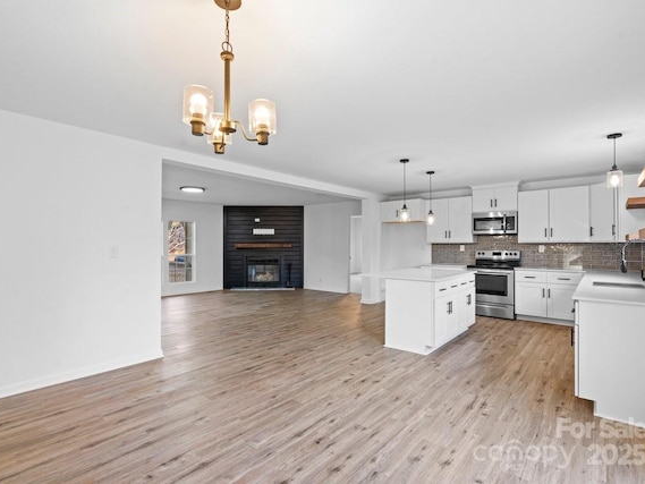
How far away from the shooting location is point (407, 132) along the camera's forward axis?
3504 millimetres

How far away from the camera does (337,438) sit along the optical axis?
92.7 inches

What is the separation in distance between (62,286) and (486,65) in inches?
154

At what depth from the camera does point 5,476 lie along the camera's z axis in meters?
1.93

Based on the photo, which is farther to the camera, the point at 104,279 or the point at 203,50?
the point at 104,279

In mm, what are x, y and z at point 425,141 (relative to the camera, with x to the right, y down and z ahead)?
(1111, -1092, 3816)

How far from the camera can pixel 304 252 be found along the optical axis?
9.96 meters

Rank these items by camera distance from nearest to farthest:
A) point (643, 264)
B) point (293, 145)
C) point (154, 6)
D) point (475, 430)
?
point (154, 6)
point (475, 430)
point (293, 145)
point (643, 264)

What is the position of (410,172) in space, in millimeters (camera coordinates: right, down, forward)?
(1371, -1078, 5488)

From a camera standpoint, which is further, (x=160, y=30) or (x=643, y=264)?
(x=643, y=264)

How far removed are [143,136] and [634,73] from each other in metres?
4.08

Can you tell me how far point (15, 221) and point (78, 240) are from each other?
0.50 meters

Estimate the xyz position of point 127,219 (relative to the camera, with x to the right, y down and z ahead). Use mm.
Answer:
(-2073, -242, 3639)

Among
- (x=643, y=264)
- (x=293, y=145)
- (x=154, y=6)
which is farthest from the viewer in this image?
(x=643, y=264)

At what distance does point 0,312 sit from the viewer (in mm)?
2864

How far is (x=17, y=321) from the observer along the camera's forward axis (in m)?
2.94

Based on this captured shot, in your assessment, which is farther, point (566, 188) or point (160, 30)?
point (566, 188)

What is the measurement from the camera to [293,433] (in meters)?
2.40

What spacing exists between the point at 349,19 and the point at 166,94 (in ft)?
5.18

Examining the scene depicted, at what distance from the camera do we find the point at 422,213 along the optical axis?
23.5 feet

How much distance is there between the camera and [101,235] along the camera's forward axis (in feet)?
11.3

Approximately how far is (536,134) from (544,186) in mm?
3018

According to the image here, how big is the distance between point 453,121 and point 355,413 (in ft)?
8.68
